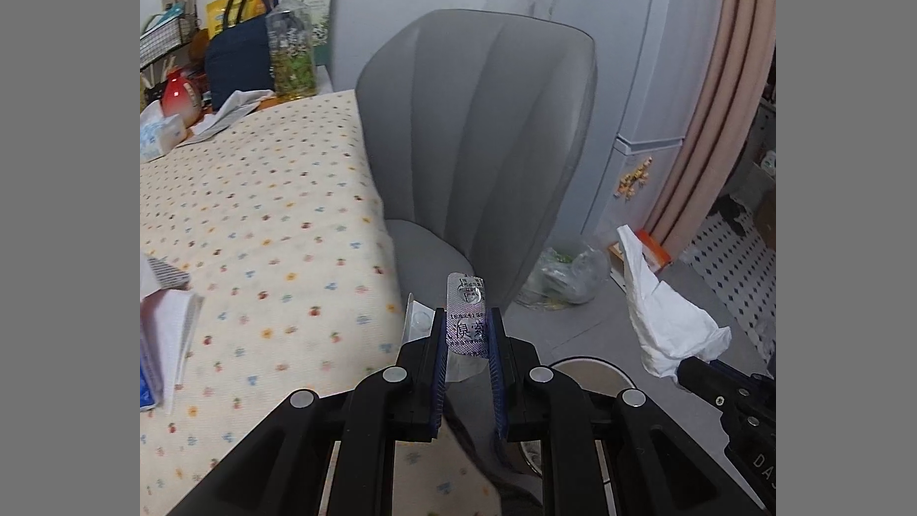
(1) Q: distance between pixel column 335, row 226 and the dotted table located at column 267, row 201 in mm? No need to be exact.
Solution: 93 mm.
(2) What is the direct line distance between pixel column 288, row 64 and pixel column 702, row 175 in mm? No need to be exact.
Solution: 1340 mm.
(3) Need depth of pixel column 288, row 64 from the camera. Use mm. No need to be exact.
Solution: 395 mm.
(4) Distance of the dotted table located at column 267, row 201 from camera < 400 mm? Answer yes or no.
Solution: Yes.
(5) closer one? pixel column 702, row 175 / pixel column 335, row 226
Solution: Pixel column 335, row 226.
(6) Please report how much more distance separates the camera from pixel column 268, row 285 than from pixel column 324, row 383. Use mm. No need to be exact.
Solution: 40 mm.
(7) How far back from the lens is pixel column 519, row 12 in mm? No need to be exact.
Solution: 791 mm.
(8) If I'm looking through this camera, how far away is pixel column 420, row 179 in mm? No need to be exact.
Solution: 607 mm.
